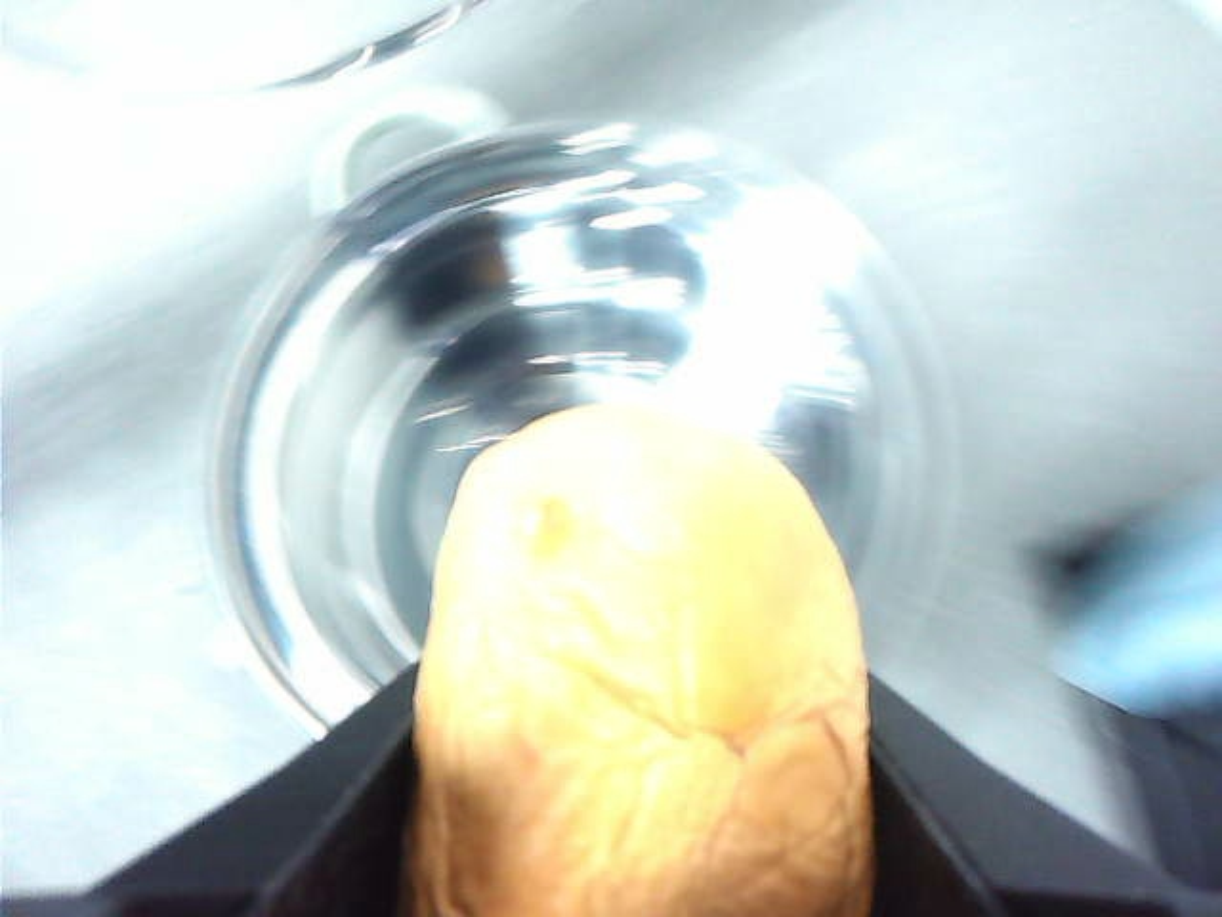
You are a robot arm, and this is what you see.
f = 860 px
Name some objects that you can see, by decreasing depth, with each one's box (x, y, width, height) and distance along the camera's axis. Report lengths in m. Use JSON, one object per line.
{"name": "light blue object", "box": [1054, 485, 168, 231], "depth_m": 0.361}
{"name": "shiny metal bowl", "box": [218, 124, 729, 598], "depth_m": 0.336}

